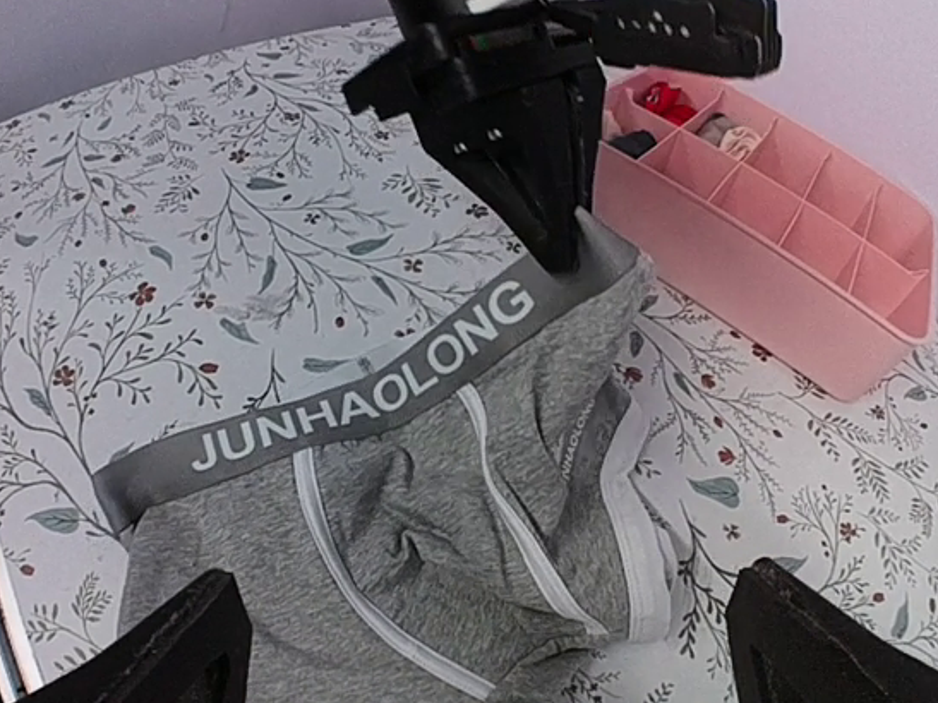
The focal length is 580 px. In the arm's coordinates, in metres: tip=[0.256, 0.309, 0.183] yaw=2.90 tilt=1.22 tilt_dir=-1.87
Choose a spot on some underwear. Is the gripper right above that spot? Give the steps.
Underwear: at (431, 528)
Spot straight below the gripper: (433, 699)
Error right in the image: about -0.003 m
Error up in the image: about 0.076 m
Image right, in the arm's axes = (cos(yaw), sin(yaw)) = (cos(2.90), sin(2.90)) = (-0.971, 0.239)
Image up, in the arm's axes = (-sin(yaw), cos(yaw)) = (-0.239, -0.971)
Move = error right * image right + error up * image up = -0.003 * (-0.971, 0.239) + 0.076 * (-0.239, -0.971) = (-0.015, -0.075) m
Goal = tip + move = (0.256, 0.309) + (-0.015, -0.075) = (0.241, 0.234) m
Length of the move = sqrt((-0.015)^2 + (-0.075)^2) = 0.076 m
Lined up (within 0.02 m)? 0.076 >= 0.02, so no
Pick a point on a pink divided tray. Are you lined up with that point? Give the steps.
Pink divided tray: at (743, 242)
Spot straight below the gripper: (433, 699)
Error right in the image: about 0.184 m
Error up in the image: about 0.241 m
Image right, in the arm's axes = (cos(yaw), sin(yaw)) = (cos(2.90), sin(2.90)) = (-0.971, 0.239)
Image up, in the arm's axes = (-sin(yaw), cos(yaw)) = (-0.239, -0.971)
Move = error right * image right + error up * image up = 0.184 * (-0.971, 0.239) + 0.241 * (-0.239, -0.971) = (-0.236, -0.190) m
Goal = tip + move = (0.256, 0.309) + (-0.236, -0.190) = (0.020, 0.119) m
Length of the move = sqrt((-0.236)^2 + (-0.190)^2) = 0.303 m
Lined up (within 0.02 m)? 0.303 >= 0.02, so no
